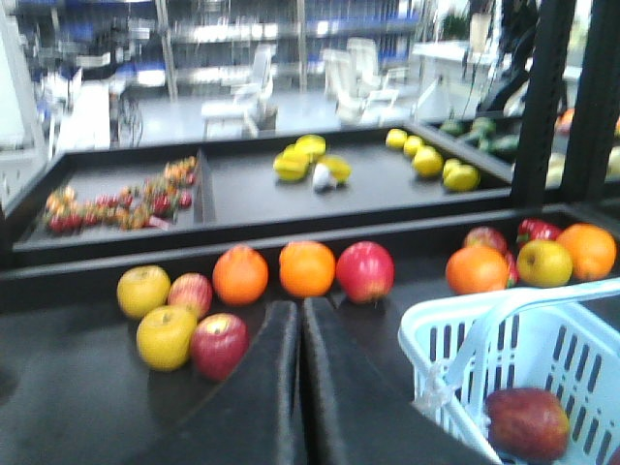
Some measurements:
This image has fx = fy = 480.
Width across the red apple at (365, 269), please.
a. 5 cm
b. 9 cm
b.
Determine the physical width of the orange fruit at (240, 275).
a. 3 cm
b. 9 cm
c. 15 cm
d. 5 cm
b.
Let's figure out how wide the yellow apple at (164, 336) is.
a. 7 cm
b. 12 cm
a.
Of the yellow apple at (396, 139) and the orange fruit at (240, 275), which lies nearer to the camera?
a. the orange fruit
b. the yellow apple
a.
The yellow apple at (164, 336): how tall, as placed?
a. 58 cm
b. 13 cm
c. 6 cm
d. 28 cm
c.
